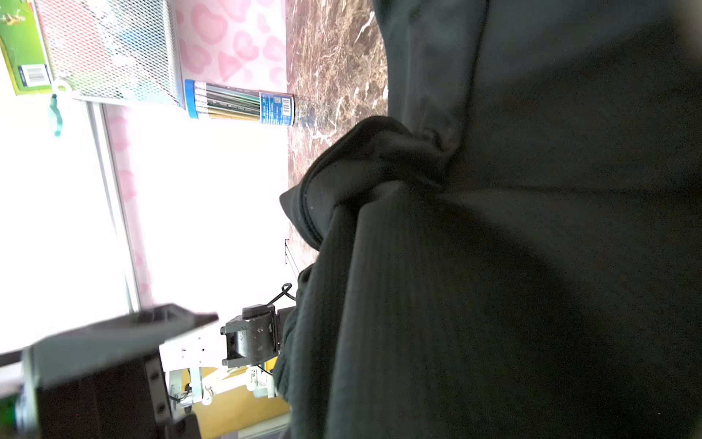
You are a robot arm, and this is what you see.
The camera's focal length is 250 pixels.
camera depth of the point at (x=500, y=22): 10cm
camera depth of the point at (x=474, y=62): 11cm
camera depth of the point at (x=340, y=104): 30cm
camera depth of the point at (x=607, y=160): 8cm
camera depth of the point at (x=623, y=20): 7cm
camera depth of the point at (x=233, y=66): 60cm
real distance the point at (x=233, y=66) to the point at (x=607, y=160): 72cm
viewer distance to the point at (x=167, y=277): 69cm
